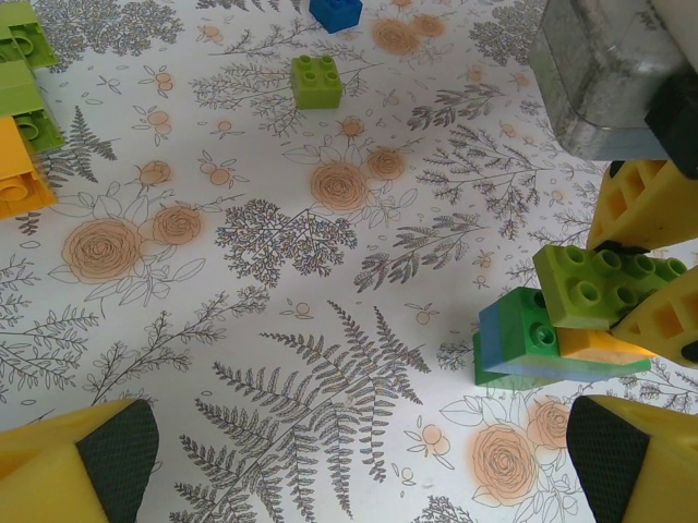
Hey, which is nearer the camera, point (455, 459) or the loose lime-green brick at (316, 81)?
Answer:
Point (455, 459)
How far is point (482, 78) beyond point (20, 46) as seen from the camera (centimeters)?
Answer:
11.5 cm
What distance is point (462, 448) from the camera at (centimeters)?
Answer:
23.2 cm
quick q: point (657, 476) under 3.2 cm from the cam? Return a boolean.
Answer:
False
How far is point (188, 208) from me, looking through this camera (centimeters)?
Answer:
25.8 cm
